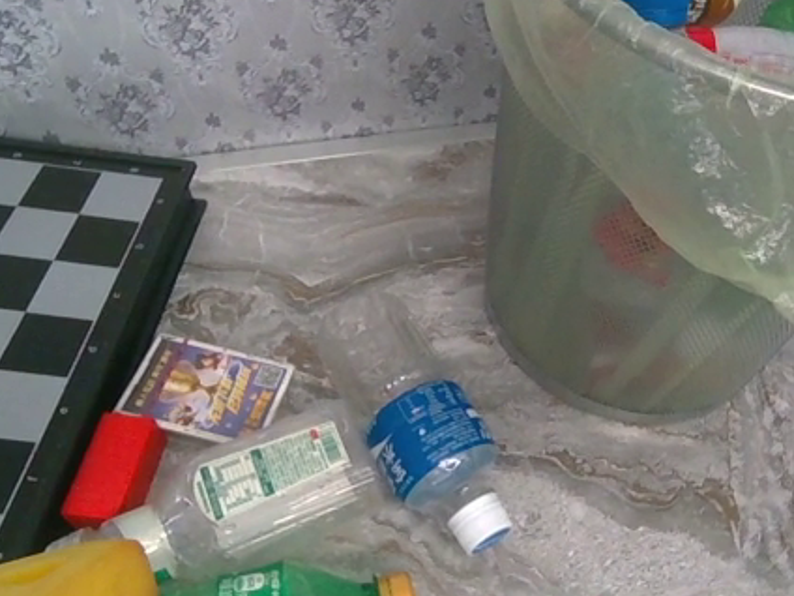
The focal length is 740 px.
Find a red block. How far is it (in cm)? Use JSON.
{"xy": [126, 450], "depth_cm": 40.2}
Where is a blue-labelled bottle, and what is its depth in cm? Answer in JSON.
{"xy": [429, 441], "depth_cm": 39.3}
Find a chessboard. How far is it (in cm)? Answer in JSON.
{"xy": [42, 253], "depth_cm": 45.6}
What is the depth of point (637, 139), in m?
0.278
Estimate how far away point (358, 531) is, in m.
0.422
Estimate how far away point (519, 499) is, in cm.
44.6
